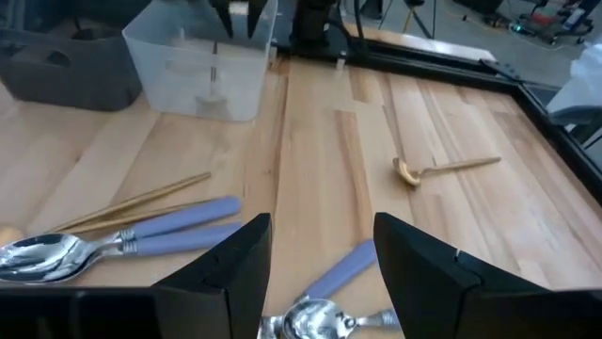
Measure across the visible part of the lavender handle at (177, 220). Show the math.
Actual span ≈ 8.5 cm
Endpoints: (134, 234), (239, 202)
Span in the image = √((239 - 134)² + (234 - 202)²) = 110 px
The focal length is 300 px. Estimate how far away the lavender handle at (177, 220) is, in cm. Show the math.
Distance = focal length × actual span / span in the image = 300 × 8.5 / 110 = 23.2 cm
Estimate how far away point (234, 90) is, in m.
0.32
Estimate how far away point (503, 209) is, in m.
0.33
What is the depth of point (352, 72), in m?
0.48
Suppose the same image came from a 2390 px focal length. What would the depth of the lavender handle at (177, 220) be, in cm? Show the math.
Distance = focal length × actual span / span in the image = 2390 × 8.5 / 110 = 184.7 cm
